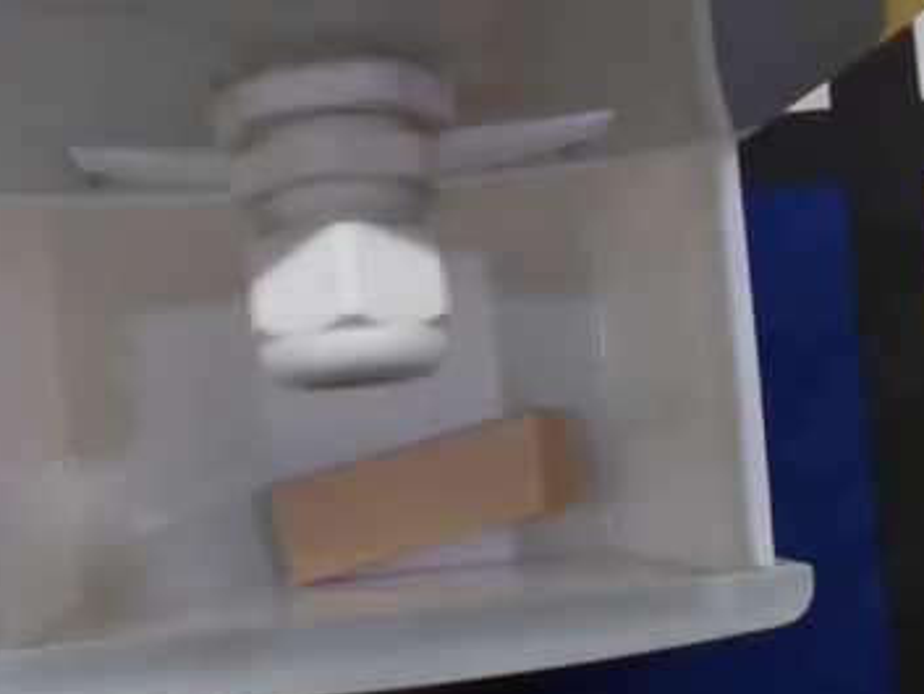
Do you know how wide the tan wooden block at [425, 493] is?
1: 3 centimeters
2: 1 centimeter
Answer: 1
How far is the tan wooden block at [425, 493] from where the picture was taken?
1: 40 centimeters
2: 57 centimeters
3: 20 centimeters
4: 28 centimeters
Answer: 4
